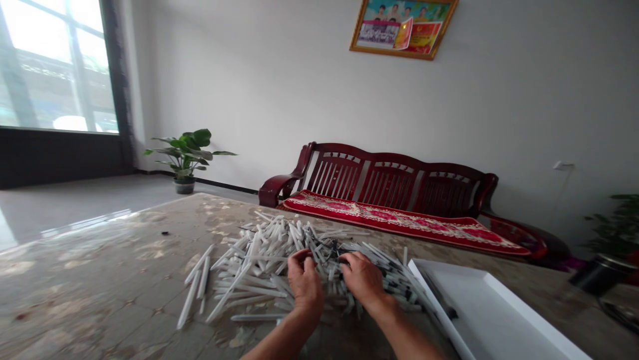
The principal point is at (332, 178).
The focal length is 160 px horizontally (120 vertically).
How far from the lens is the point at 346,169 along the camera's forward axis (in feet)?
4.859

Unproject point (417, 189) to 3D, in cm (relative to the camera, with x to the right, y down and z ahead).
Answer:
(79.2, 13.9, 145.7)

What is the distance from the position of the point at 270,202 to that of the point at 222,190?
121.7cm

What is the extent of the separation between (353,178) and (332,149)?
1.354 ft

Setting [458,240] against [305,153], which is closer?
[458,240]

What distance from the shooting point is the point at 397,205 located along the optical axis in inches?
57.34

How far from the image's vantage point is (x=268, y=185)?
97.0cm

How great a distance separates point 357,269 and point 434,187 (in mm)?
1432

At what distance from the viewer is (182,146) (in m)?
1.354

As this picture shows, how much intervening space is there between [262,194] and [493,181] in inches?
72.93

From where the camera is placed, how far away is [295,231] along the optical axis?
0.506 meters

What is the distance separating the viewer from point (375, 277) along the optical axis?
0.330m

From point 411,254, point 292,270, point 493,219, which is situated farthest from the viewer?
point 493,219

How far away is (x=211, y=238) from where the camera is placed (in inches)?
18.52

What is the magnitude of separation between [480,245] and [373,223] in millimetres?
675

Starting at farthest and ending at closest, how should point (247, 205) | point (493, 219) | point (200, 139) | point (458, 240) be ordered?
point (200, 139), point (493, 219), point (458, 240), point (247, 205)

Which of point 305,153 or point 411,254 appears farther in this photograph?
point 305,153

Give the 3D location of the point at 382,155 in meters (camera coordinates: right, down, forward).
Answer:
(0.472, -0.277, 1.474)

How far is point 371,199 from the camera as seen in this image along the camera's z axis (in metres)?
1.467

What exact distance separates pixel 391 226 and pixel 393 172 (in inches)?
27.26

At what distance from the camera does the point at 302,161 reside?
1.463 m

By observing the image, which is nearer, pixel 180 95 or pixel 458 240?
pixel 458 240

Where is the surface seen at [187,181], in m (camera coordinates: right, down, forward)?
(-1.513, 0.053, 1.646)
